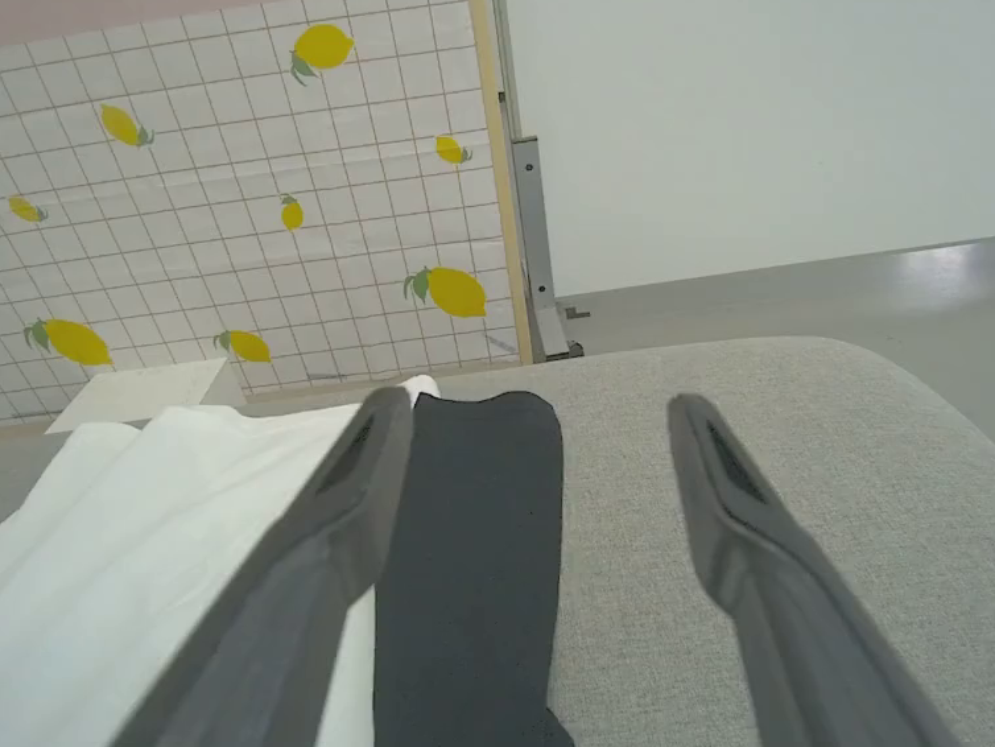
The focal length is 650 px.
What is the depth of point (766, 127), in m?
1.02
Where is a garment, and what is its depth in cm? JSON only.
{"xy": [471, 738], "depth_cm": 25.1}
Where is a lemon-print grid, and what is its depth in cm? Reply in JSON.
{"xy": [161, 256], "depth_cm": 93.6}
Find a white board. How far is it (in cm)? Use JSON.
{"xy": [853, 65], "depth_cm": 98.2}
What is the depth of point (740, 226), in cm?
111.3
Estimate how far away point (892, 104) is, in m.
1.02
